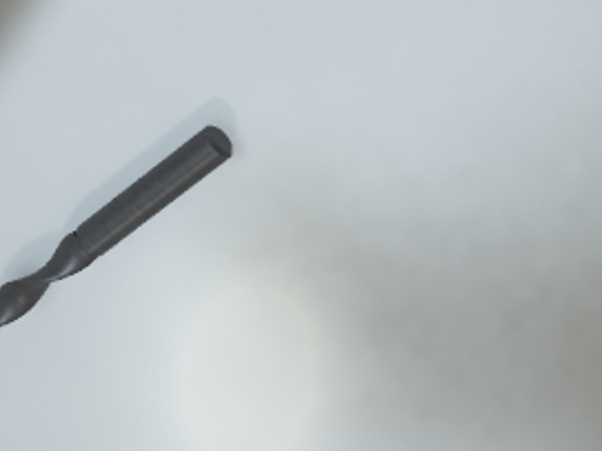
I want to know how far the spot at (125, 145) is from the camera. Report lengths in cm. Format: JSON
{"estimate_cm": 22.1}
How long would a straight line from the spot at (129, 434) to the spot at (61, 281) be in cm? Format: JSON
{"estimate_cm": 4.1}
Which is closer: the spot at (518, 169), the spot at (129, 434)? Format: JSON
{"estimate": "spot at (518, 169)"}
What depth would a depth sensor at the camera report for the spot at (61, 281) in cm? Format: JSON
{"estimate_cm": 23.9}
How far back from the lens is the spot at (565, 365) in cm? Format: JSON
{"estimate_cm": 24.3}
